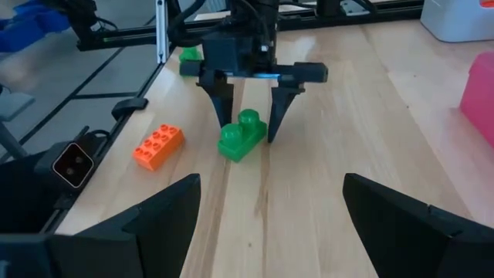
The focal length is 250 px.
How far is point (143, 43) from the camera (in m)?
0.622
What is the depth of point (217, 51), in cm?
24.5
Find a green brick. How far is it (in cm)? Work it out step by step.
Location: (242, 134)
Edges: (220, 153), (259, 119)
Size in pixels = √((259 − 220)² + (153 − 119)²) = 52 px
True size ≈ 6.1 cm
Distance from the camera = focal length × true size ÷ size in pixels = 250 × 6.1 ÷ 52 = 29.3 cm
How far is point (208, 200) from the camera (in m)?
0.268
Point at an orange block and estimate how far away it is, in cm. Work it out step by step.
Location: (162, 143)
Edges: (140, 164), (177, 127)
Size in pixels = √((177 − 140)² + (164 − 127)²) = 52 px
True size ≈ 6.4 cm
Distance from the camera = focal length × true size ÷ size in pixels = 250 × 6.4 ÷ 52 = 30.8 cm
